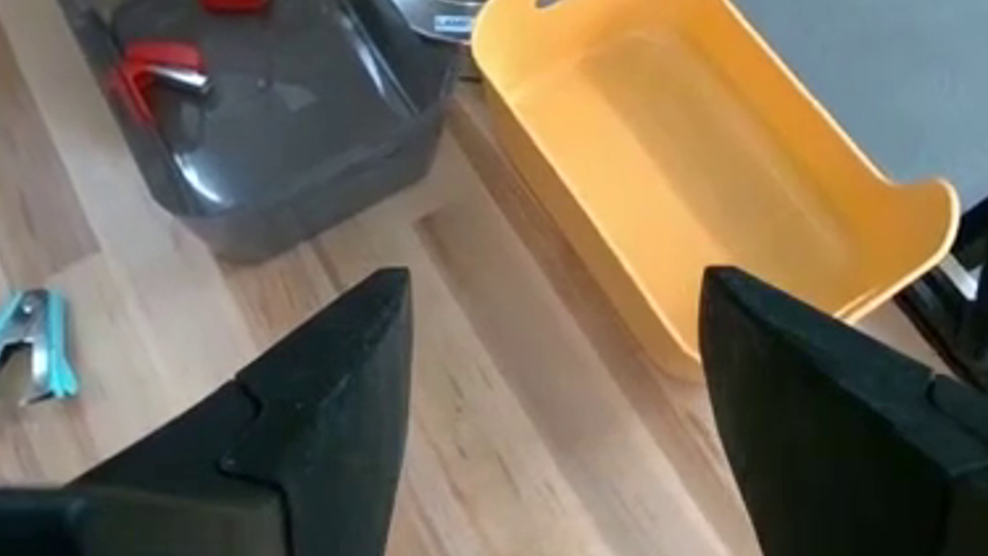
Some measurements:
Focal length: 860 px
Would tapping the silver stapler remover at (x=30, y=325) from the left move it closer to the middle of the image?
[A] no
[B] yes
[B]
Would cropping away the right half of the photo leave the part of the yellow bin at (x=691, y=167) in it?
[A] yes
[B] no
[B]
